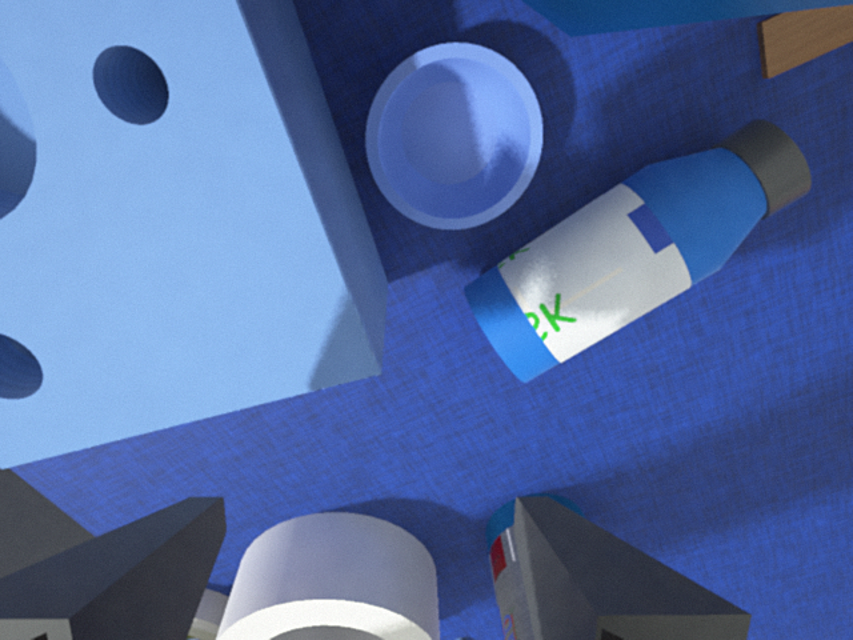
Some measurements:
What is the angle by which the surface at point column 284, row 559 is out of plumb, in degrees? ~0°
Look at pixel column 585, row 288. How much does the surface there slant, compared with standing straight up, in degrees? ~68°
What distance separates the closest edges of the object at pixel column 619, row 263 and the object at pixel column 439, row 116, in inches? ~0.7 inches
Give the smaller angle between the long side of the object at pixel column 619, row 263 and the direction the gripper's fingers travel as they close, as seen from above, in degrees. ~37°
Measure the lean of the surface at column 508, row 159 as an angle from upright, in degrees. ~26°
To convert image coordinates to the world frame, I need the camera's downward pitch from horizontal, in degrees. ~62°
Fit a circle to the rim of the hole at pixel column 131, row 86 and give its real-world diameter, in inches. ~0.6 inches
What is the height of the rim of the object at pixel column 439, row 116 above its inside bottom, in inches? ~0.8 inches
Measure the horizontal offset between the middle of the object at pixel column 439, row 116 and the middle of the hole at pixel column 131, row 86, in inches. ~3.0 inches
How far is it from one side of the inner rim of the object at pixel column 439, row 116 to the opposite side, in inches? ~1.9 inches
